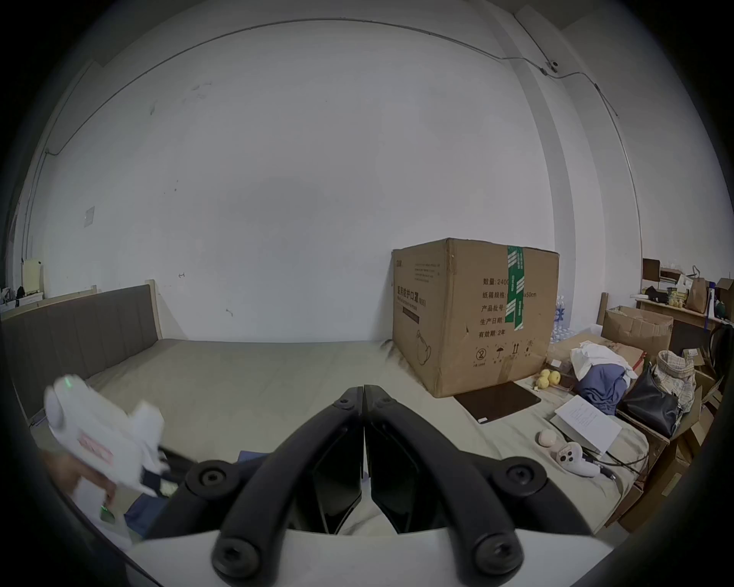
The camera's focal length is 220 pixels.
> What is the depth value of the spot at pixel 225,435?
Approx. 398 mm.
> What's the z-distance of the spot at pixel 412,203 from the camera?
Approx. 1135 mm.
> What's the as-the-crow-flies distance from the spot at pixel 310,185 to the spot at pixel 371,140?
Approx. 444 mm.
> Is the spot at pixel 371,140 less than 620 mm out from the lens? Write 1 for yes and 0 for no.
0
> In this image, which is closer: the spot at pixel 334,384 or the spot at pixel 259,226?
The spot at pixel 334,384.
> Is the gap between the camera and the spot at pixel 360,119 smaller than 790 mm? Write 1 for yes and 0 for no.
0
> Along the viewing direction, how far away is the spot at pixel 310,185?
Approx. 1046 mm.
